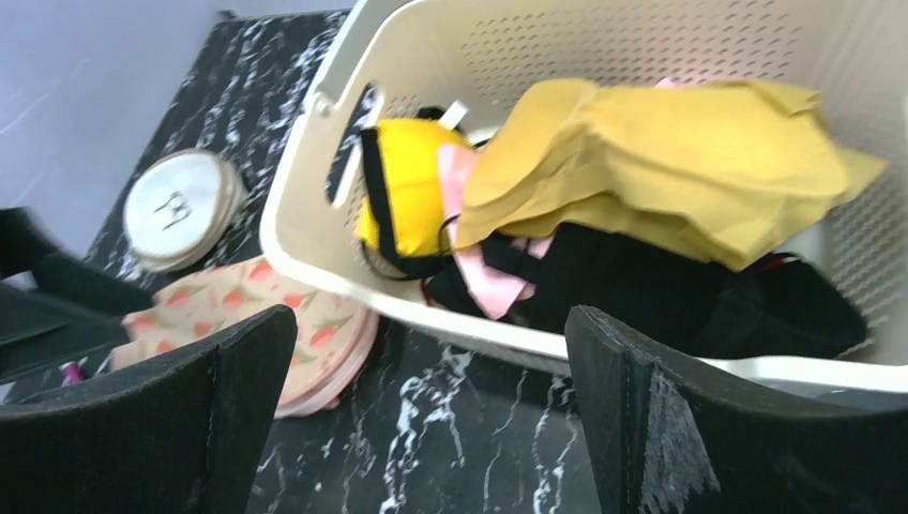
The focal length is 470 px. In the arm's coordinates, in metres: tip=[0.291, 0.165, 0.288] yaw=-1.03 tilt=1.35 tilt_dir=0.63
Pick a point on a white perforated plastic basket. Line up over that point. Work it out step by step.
White perforated plastic basket: pixel (439, 53)
Spot straight below the gripper: (553, 417)
Offset right in the picture ≈ -0.050 m
Offset up in the picture ≈ 0.294 m
Picture right, in the arm's axes = (cos(yaw), sin(yaw)) = (cos(-1.03), sin(-1.03)) = (0.515, -0.857)
Picture up, in the arm's axes = (-sin(yaw), cos(yaw)) = (0.857, 0.515)
Move = offset right × picture right + offset up × picture up = -0.050 × (0.515, -0.857) + 0.294 × (0.857, 0.515) = (0.226, 0.194) m
New position = tip + move = (0.291, 0.165) + (0.226, 0.194) = (0.517, 0.359) m
Distance to move = √(0.226² + 0.194²) = 0.298 m
Lined up before the move (within 0.02 m)? 0.298 ≥ 0.02, so no
